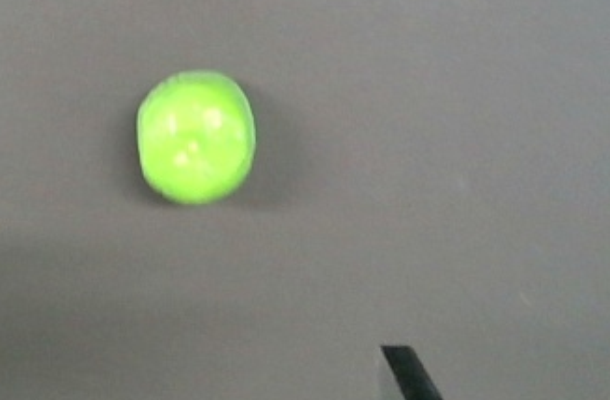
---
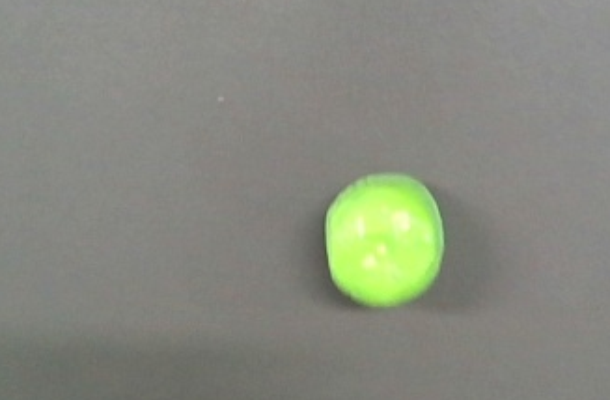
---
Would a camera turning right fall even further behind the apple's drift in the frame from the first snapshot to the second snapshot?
no
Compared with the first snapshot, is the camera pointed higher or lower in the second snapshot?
higher
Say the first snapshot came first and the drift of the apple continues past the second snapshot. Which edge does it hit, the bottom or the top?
the bottom
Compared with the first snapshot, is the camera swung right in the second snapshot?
no
